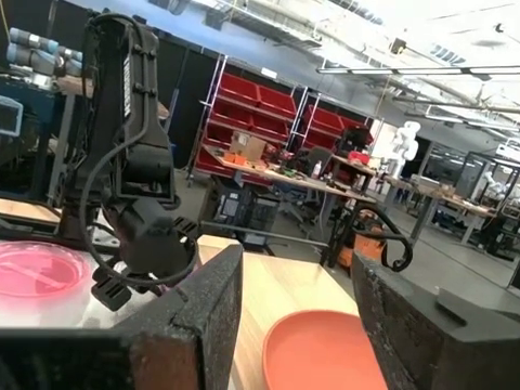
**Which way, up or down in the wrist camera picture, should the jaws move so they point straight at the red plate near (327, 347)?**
down

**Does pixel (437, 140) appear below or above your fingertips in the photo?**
above

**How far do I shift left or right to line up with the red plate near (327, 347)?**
2.0 inches to the right

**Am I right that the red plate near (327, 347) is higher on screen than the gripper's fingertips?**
no

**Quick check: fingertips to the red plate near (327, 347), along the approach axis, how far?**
about 5.7 inches

